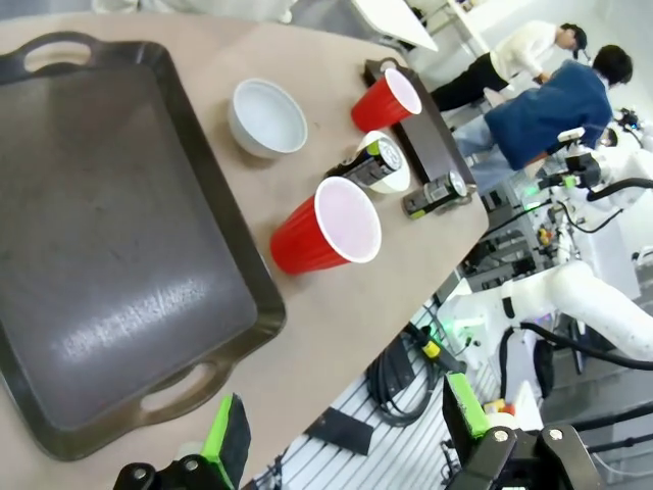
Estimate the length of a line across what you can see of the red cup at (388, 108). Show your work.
True span ≈ 8.0 cm
Endpoints: (368, 90), (401, 120)
Span in the image = √((401 - 368)² + (120 - 90)²) = 45 px
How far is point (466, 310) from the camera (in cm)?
92.7
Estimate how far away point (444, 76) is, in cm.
354.5
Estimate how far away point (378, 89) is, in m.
0.61
